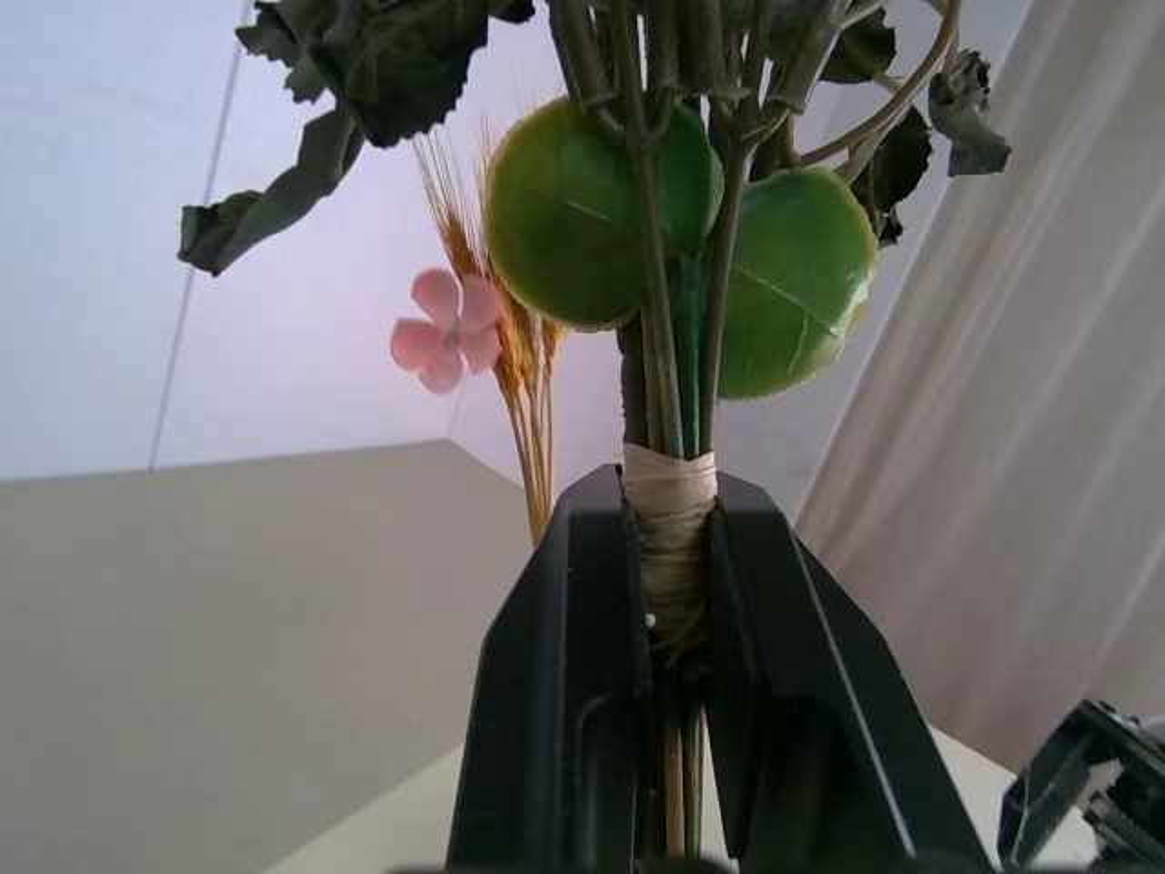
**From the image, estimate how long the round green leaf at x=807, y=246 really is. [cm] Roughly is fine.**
about 3 cm

